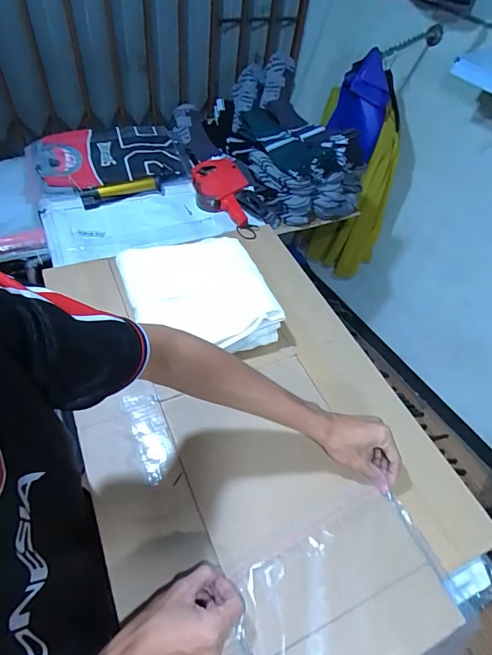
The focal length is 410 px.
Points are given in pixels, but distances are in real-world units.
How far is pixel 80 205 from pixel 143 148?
0.915 feet

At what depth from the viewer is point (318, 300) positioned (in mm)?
829

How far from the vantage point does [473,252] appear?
1694 mm

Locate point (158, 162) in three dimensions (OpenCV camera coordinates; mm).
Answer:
(-232, -436, 1069)

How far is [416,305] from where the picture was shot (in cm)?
189.6

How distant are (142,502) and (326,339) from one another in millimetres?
420

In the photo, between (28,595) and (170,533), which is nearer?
(28,595)

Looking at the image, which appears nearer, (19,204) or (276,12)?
(19,204)

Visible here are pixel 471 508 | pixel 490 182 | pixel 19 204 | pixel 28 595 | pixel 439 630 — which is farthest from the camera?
pixel 490 182

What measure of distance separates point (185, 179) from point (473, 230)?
4.096ft

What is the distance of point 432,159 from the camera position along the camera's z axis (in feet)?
5.411

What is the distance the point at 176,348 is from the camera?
18.31 inches

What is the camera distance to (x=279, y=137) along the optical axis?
1.223 meters

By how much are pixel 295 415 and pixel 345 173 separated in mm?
886

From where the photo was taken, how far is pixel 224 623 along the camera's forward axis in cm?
41.5

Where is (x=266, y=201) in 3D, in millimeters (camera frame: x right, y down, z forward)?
(54, -344, 1105)

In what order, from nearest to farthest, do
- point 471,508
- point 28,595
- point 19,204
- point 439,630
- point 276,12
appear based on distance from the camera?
point 28,595 < point 439,630 < point 471,508 < point 19,204 < point 276,12

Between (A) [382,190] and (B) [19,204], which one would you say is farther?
(A) [382,190]

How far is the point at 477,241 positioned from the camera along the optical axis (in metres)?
1.667

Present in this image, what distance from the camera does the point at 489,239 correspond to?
1.627 m

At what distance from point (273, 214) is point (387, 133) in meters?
0.652

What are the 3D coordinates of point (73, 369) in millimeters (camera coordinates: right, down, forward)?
(-146, 36, 343)

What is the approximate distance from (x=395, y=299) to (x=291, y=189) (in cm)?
103.9
